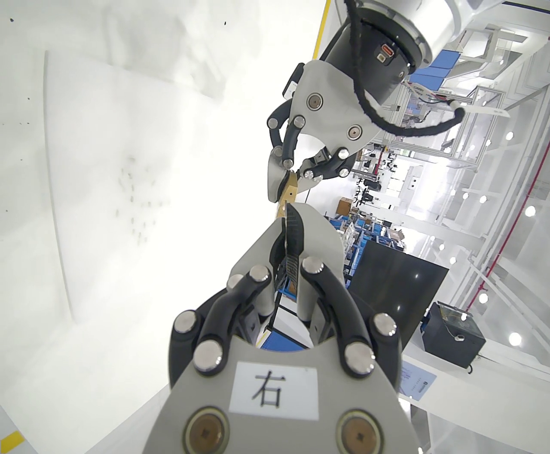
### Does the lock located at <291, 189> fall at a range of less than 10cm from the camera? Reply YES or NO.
NO

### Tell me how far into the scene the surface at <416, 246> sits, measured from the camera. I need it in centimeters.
roughly 610.3cm

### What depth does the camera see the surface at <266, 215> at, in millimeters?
roughly 604mm

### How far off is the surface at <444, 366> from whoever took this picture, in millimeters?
roughly 2757mm

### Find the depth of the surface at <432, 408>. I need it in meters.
roughly 2.805m

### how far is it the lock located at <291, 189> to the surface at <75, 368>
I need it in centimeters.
roughly 39.6cm

